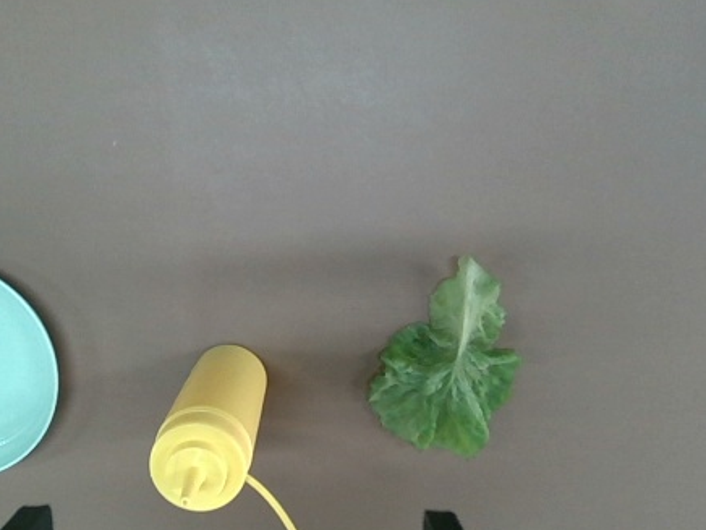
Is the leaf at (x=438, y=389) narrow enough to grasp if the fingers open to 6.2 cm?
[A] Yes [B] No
B
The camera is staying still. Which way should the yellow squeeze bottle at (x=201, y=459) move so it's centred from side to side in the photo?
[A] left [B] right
B
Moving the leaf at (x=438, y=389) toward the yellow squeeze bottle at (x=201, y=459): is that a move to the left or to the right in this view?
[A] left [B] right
A
